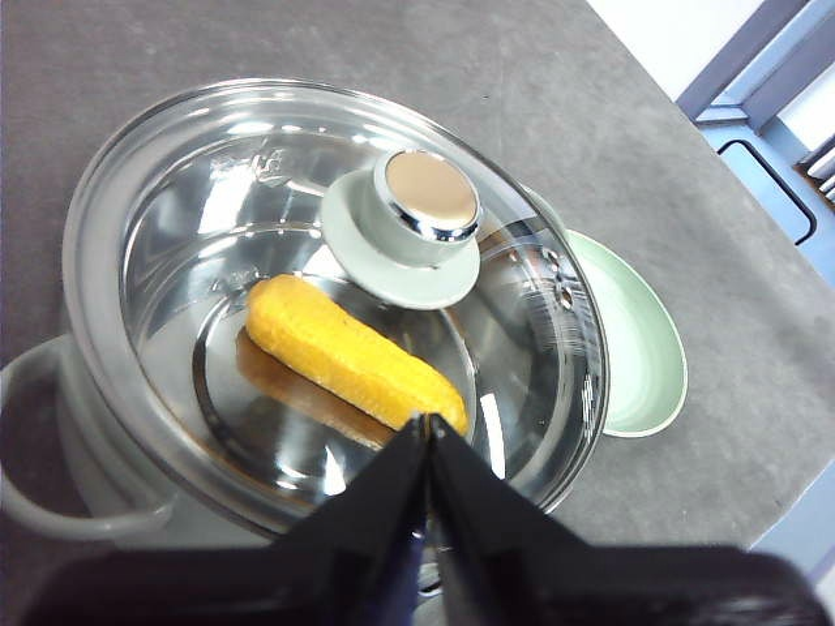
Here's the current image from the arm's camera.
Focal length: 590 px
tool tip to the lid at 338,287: 214 mm
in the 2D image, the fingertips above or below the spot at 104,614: above
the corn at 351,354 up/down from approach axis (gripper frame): 54 mm down
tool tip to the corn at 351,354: 175 mm
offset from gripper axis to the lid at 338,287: 50 mm left, 32 mm down
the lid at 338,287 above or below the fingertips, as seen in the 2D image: above
